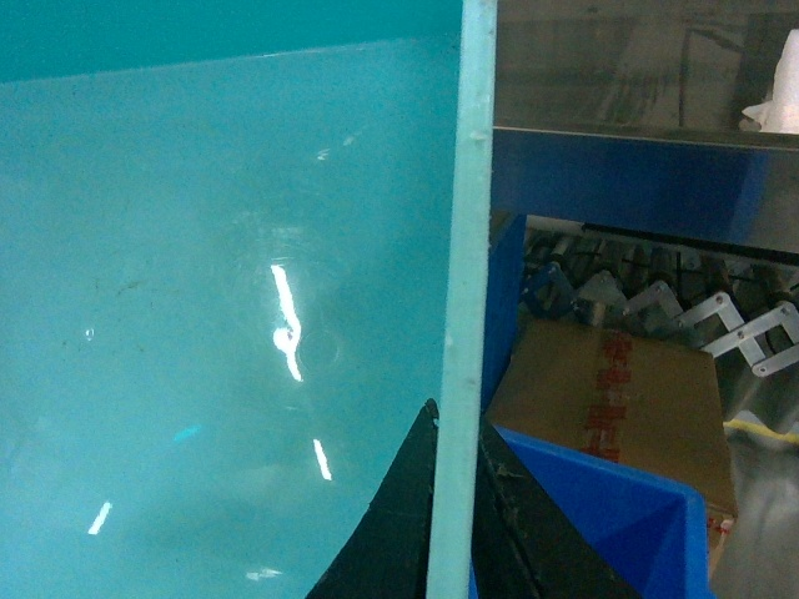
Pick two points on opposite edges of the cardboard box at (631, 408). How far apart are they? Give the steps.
Physical span ~ 43.8 cm
Endpoints: (524, 337), (729, 474)
Apparent span = sqrt((729 - 524)**2 + (474 - 337)**2) = 247 px
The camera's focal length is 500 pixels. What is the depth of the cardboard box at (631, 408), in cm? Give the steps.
Depth = focal length * physical span / apparent span = 500 * 43.8 / 247 = 88.7 cm
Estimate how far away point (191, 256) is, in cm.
17.8
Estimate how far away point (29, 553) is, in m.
0.17
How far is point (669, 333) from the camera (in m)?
1.05
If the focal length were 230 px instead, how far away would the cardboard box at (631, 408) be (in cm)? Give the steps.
Depth = focal length * physical span / apparent span = 230 * 43.8 / 247 = 40.8 cm
